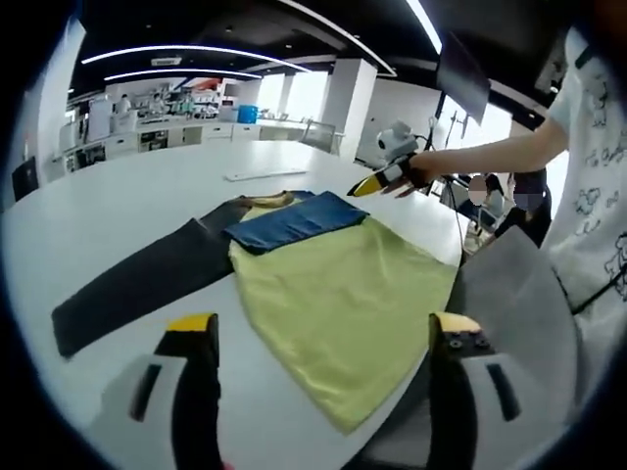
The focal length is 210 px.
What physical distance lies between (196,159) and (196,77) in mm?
6881

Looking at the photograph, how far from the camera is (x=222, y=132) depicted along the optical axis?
207.9cm

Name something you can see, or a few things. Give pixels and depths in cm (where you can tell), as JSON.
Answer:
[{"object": "grey sheet", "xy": [519, 313]}, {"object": "dark template strip", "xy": [127, 290]}, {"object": "yellow T-shirt", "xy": [343, 299], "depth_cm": 26.2}, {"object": "table", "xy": [147, 185], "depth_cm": 40.4}]

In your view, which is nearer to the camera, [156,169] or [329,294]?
[329,294]

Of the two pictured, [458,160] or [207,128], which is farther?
[207,128]

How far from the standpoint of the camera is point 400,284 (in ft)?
1.011

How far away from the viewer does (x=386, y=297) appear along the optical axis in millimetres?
279

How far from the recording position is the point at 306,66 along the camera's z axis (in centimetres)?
489.5

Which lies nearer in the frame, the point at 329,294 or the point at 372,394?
the point at 372,394

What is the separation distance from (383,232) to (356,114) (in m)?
4.593

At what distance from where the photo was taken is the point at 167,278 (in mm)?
211

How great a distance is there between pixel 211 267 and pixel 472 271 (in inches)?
18.76

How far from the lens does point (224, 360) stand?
15.5 cm

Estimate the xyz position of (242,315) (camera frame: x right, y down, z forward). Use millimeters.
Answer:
(-90, 98, 207)

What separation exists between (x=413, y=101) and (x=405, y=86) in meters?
0.492

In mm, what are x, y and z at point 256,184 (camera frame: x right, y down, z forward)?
(-179, -120, 534)

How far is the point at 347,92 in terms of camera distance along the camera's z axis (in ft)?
12.591

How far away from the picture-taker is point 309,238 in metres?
0.365
